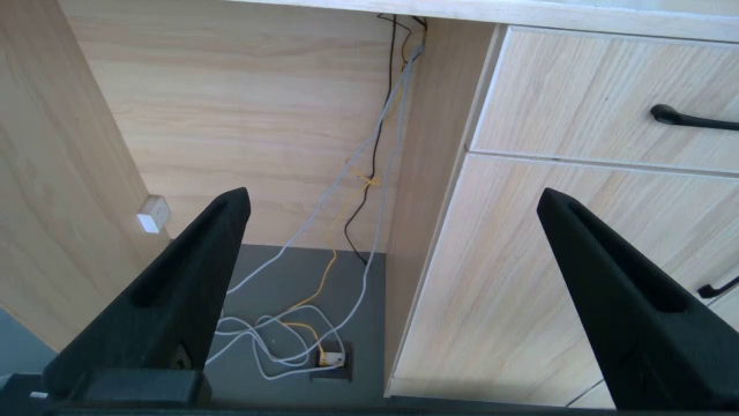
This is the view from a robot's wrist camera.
What's nearer the camera in this picture, point column 569, row 381 or point column 83, row 299?
Between point column 569, row 381 and point column 83, row 299, the one that comes first in depth is point column 569, row 381.
What's the distance from my viewpoint to point column 62, row 66?
Along the camera's viewing axis, point column 62, row 66 is 31.9 inches out.
Which of point column 172, row 49 or point column 689, row 111 is the shorter distance from the camera?
Of point column 172, row 49 and point column 689, row 111, the camera is closer to point column 689, row 111.
Which is nearer to the camera, would you say: point column 111, row 191 or point column 597, row 388?
Depth-wise, of point column 111, row 191 and point column 597, row 388, the nearer is point column 597, row 388.
Could you work out the distance between point column 111, row 191 and point column 172, row 49?
The 3D distance between point column 111, row 191 and point column 172, row 49 comes to 15.6 inches.
